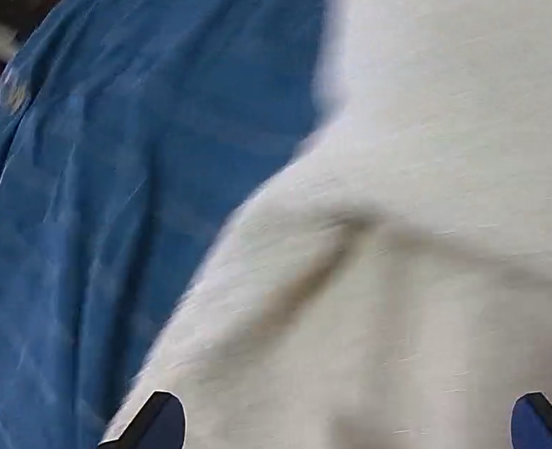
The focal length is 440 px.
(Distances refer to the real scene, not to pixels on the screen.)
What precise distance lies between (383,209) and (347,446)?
10.4 cm

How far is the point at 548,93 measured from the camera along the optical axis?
16.9 cm

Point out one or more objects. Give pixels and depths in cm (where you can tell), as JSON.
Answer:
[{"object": "large fluffy cream garment", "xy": [519, 189]}, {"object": "blue striped bedspread", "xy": [116, 132], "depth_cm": 36.0}]

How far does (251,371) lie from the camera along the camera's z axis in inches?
7.53

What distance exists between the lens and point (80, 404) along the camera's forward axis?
25.0 cm

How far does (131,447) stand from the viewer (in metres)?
0.08

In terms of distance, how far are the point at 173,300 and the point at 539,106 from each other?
22.4 centimetres

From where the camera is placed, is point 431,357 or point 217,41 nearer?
point 431,357

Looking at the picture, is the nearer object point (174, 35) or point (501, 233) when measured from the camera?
point (501, 233)

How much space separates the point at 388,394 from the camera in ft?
0.54

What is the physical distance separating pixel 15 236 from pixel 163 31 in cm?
25.2

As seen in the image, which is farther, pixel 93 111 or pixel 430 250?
pixel 93 111

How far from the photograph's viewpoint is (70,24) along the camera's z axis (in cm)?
53.9

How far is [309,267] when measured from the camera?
19.7 cm

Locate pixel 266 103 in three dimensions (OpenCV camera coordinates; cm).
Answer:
(-0.8, -8.4, 29.4)

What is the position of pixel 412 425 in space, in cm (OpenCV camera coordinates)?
(5.4, 8.1, 15.5)

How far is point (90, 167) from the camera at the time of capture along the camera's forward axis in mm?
358

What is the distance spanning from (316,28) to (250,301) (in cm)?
22.3
